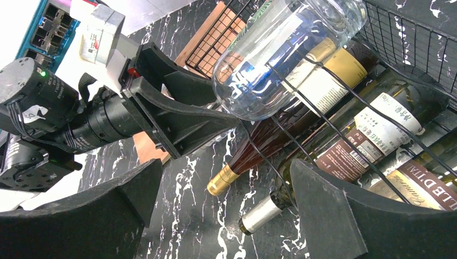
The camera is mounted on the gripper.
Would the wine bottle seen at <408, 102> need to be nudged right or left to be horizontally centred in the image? Left.
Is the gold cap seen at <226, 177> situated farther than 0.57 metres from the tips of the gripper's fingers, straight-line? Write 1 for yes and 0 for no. 0
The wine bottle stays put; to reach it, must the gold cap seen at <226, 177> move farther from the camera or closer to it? Closer.
